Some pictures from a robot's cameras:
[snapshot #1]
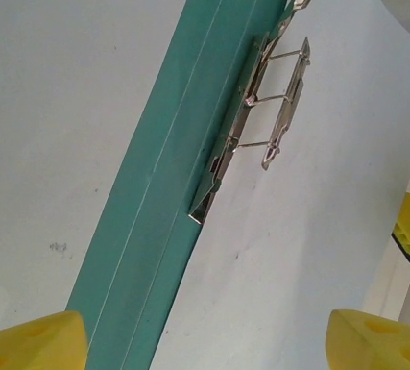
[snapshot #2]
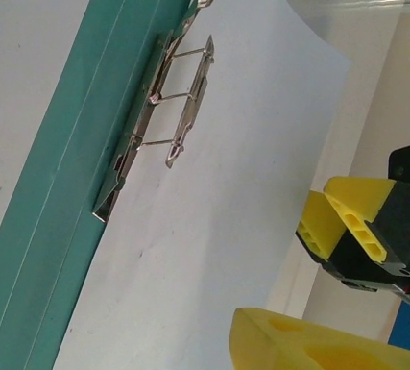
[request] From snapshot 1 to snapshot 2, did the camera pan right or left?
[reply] right
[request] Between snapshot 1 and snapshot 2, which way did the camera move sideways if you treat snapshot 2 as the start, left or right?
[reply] left
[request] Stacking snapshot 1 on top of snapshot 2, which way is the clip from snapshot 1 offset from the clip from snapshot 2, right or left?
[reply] right
